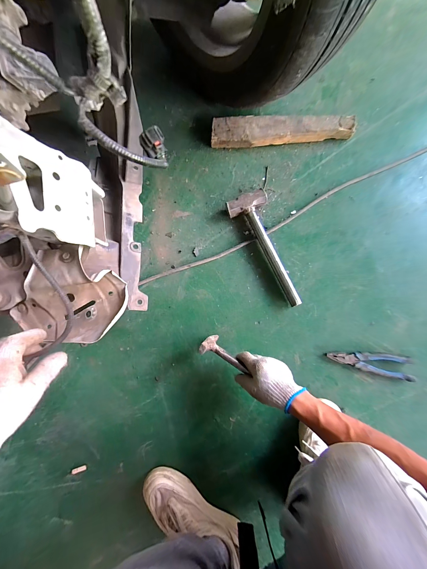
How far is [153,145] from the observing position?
0.222 meters

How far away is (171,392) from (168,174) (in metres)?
0.604

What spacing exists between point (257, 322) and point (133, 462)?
47.0 cm

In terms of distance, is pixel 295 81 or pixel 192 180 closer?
pixel 295 81

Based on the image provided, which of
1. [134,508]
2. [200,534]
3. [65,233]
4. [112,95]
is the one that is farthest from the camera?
[134,508]

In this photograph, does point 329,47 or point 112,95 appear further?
point 329,47

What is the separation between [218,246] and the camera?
0.628m

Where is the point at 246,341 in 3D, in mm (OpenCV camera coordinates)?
(86, 148, 592)

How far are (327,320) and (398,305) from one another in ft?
0.585

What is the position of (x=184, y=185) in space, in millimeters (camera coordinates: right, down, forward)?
(-84, -285, 656)

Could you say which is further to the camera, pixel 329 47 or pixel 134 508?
pixel 134 508

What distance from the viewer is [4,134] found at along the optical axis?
0.256 meters

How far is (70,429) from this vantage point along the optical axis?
59.6cm

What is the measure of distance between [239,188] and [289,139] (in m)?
0.185

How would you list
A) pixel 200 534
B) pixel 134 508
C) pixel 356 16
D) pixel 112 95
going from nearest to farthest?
pixel 112 95
pixel 356 16
pixel 200 534
pixel 134 508

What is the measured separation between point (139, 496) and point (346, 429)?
522 millimetres

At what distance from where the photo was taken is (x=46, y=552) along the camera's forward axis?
0.549 metres

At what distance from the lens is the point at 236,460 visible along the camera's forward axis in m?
0.552

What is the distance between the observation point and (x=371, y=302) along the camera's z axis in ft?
1.878

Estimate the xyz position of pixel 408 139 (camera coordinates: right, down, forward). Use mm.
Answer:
(514, -381, 599)

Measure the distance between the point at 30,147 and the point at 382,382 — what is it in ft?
2.586

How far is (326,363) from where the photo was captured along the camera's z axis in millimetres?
562

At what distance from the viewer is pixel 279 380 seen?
1.455 ft
